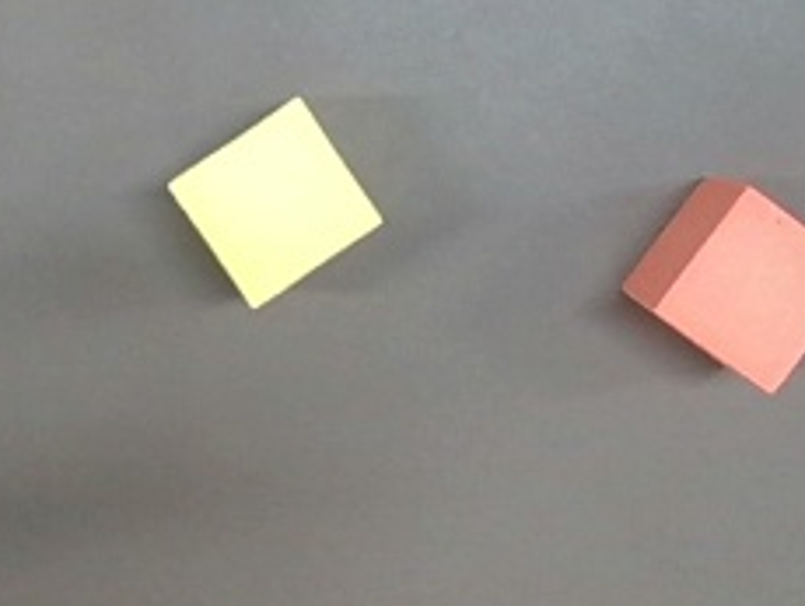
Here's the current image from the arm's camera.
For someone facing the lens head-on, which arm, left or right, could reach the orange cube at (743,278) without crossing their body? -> left
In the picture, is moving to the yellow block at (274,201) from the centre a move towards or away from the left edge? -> towards
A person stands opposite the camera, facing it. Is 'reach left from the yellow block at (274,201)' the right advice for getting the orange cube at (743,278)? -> yes
